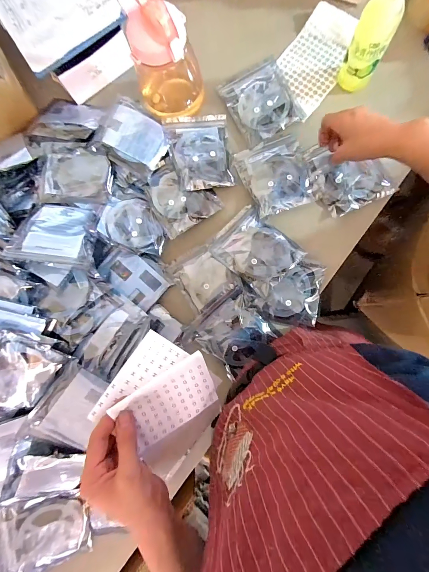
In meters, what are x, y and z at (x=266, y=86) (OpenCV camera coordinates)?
(0.104, -0.401, 0.544)

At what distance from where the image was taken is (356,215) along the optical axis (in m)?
0.501

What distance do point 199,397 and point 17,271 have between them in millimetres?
357

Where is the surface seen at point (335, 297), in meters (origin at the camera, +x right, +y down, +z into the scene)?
(0.573, 0.052, 1.276)

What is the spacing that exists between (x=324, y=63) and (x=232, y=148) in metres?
0.256

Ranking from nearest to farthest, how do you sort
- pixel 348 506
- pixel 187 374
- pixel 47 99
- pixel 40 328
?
pixel 348 506 → pixel 187 374 → pixel 40 328 → pixel 47 99

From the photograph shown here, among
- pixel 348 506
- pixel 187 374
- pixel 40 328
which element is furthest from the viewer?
pixel 40 328

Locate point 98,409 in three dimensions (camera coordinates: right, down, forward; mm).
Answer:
(-139, 148, 326)

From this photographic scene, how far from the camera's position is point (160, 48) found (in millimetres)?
412

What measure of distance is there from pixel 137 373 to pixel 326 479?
0.759 ft

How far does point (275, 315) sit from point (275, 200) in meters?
0.216

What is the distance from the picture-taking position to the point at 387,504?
16.2cm

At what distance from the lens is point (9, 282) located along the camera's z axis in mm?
430

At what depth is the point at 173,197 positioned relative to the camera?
1.741 ft

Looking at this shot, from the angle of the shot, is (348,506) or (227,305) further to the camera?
(227,305)

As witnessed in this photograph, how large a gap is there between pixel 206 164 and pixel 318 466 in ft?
1.653

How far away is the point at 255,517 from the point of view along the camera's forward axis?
0.221 meters

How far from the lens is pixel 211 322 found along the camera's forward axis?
1.615 ft

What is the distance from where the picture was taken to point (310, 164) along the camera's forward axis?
1.706 ft

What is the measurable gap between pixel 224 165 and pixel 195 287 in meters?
0.245

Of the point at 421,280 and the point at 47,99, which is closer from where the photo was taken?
the point at 421,280

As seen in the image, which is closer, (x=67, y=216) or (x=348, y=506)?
(x=348, y=506)

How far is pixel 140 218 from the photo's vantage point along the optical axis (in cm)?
52.2
